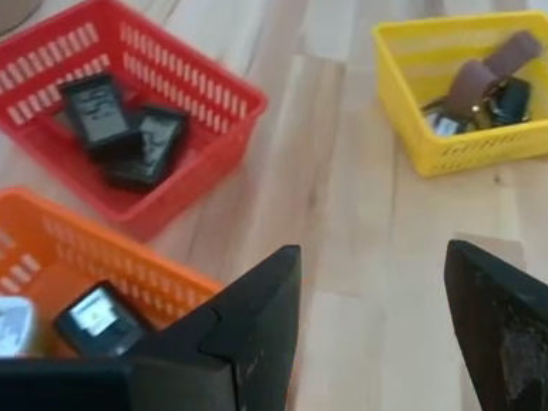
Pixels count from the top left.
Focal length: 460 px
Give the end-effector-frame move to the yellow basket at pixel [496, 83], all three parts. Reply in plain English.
It needs 11.1cm to the right, 0.6cm up and 25.9cm forward.
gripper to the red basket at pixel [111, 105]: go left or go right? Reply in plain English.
Left, as far as I can tell.
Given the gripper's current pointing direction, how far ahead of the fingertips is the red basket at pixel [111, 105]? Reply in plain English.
About 20.1cm along the axis.
